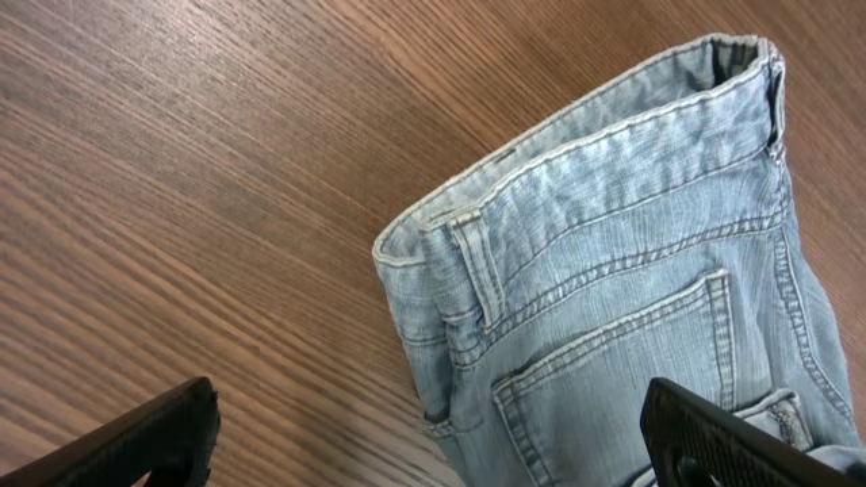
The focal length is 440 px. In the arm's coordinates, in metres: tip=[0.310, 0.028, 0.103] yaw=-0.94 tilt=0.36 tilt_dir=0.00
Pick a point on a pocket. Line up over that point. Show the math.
Pocket: at (570, 403)
Going straight down, the gripper lands at: (377, 274)
Gap right in the image: about 0.089 m
Gap up in the image: about -0.061 m
Image right, in the arm's axes = (cos(yaw), sin(yaw)) = (cos(-0.94), sin(-0.94)) = (0.590, -0.808)
Image up, in the arm's axes = (-sin(yaw), cos(yaw)) = (0.808, 0.590)
Move = gap right * image right + gap up * image up = 0.089 * (0.590, -0.808) + (-0.061) * (0.808, 0.590) = (0.003, -0.108) m
Target = tip + move = (0.310, 0.028) + (0.003, -0.108) = (0.313, -0.080) m
Distance to move = sqrt(0.003^2 + (-0.108)^2) = 0.108 m
Already lined up (within 0.02 m)? 0.108 >= 0.02, so no
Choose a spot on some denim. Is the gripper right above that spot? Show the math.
Denim: at (593, 269)
Going straight down, the gripper lands at: (377, 274)
Gap right in the image: about 0.096 m
Gap up in the image: about 0.004 m
Image right, in the arm's axes = (cos(yaw), sin(yaw)) = (cos(-0.94), sin(-0.94)) = (0.590, -0.808)
Image up, in the arm's axes = (-sin(yaw), cos(yaw)) = (0.808, 0.590)
Move = gap right * image right + gap up * image up = 0.096 * (0.590, -0.808) + 0.004 * (0.808, 0.590) = (0.060, -0.075) m
Target = tip + move = (0.310, 0.028) + (0.060, -0.075) = (0.370, -0.047) m
Distance to move = sqrt(0.060^2 + (-0.075)^2) = 0.096 m
Lined up (within 0.02 m)? 0.096 >= 0.02, so no
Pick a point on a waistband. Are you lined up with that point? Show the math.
Waistband: at (597, 140)
Going straight down, the gripper lands at: (377, 274)
Gap right in the image: about 0.081 m
Gap up in the image: about 0.061 m
Image right, in the arm's axes = (cos(yaw), sin(yaw)) = (cos(-0.94), sin(-0.94)) = (0.590, -0.808)
Image up, in the arm's axes = (-sin(yaw), cos(yaw)) = (0.808, 0.590)
Move = gap right * image right + gap up * image up = 0.081 * (0.590, -0.808) + 0.061 * (0.808, 0.590) = (0.097, -0.029) m
Target = tip + move = (0.310, 0.028) + (0.097, -0.029) = (0.407, -0.001) m
Distance to move = sqrt(0.097^2 + (-0.029)^2) = 0.101 m
Lined up (within 0.02 m)? 0.101 >= 0.02, so no
